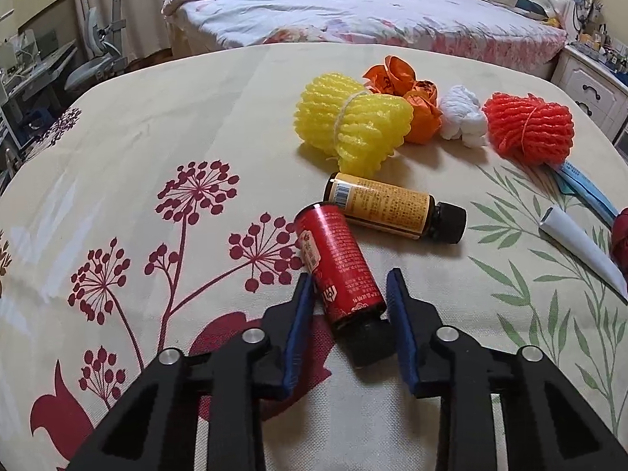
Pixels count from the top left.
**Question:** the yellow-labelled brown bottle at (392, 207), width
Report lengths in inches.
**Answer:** 0.9 in.

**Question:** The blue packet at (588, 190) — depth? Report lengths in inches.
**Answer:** 6.6 in.

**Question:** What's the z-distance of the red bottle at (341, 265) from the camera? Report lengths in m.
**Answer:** 0.112 m.

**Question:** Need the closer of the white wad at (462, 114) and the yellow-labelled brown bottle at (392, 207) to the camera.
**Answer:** The yellow-labelled brown bottle.

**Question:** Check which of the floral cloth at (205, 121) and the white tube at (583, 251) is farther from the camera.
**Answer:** The floral cloth.

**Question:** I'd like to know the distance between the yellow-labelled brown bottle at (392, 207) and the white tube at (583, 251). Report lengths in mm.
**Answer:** 131 mm.

